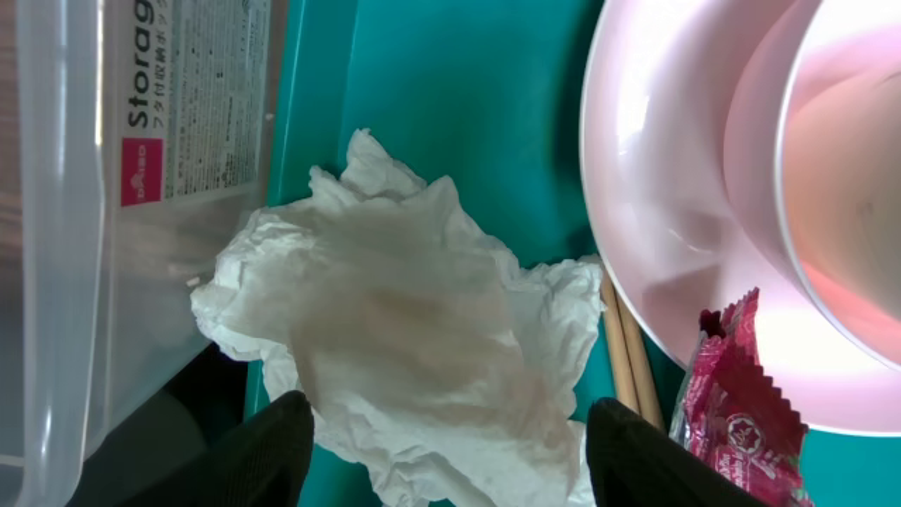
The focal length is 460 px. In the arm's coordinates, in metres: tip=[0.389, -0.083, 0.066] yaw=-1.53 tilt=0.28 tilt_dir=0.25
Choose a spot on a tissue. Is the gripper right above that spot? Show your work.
Tissue: pixel (430, 340)
Spot straight below the gripper: (452, 388)
Offset right in the image ≈ -0.006 m
Offset up in the image ≈ 0.008 m
Image right, in the arm's axes = (cos(yaw), sin(yaw)) = (cos(-1.53), sin(-1.53)) = (0.041, -0.999)
Image up, in the arm's axes = (-sin(yaw), cos(yaw)) = (0.999, 0.041)
Move = offset right × image right + offset up × image up = -0.006 × (0.041, -0.999) + 0.008 × (0.999, 0.041) = (0.008, 0.006) m
New position = tip + move = (0.389, -0.083) + (0.008, 0.006) = (0.397, -0.077) m
Distance to move = √(0.008² + 0.006²) = 0.010 m
Lined up (within 0.02 m)? 0.010 < 0.02, so yes
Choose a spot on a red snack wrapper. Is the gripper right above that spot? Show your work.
Red snack wrapper: pixel (739, 428)
Spot straight below the gripper: (452, 388)
Offset right in the image ≈ 0.070 m
Offset up in the image ≈ -0.011 m
Image right, in the arm's axes = (cos(yaw), sin(yaw)) = (cos(-1.53), sin(-1.53)) = (0.041, -0.999)
Image up, in the arm's axes = (-sin(yaw), cos(yaw)) = (0.999, 0.041)
Move = offset right × image right + offset up × image up = 0.070 × (0.041, -0.999) + (-0.011) × (0.999, 0.041) = (-0.008, -0.070) m
New position = tip + move = (0.389, -0.083) + (-0.008, -0.070) = (0.381, -0.153) m
Distance to move = √((-0.008)² + (-0.070)²) = 0.070 m
Lined up (within 0.02 m)? 0.070 ≥ 0.02, so no
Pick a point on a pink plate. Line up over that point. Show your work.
Pink plate: pixel (673, 48)
Spot straight below the gripper: (452, 388)
Offset right in the image ≈ 0.058 m
Offset up in the image ≈ 0.084 m
Image right, in the arm's axes = (cos(yaw), sin(yaw)) = (cos(-1.53), sin(-1.53)) = (0.041, -0.999)
Image up, in the arm's axes = (-sin(yaw), cos(yaw)) = (0.999, 0.041)
Move = offset right × image right + offset up × image up = 0.058 × (0.041, -0.999) + 0.084 × (0.999, 0.041) = (0.086, -0.054) m
New position = tip + move = (0.389, -0.083) + (0.086, -0.054) = (0.475, -0.137) m
Distance to move = √(0.086² + (-0.054)²) = 0.102 m
Lined up before the move (within 0.02 m)? 0.102 ≥ 0.02, so no
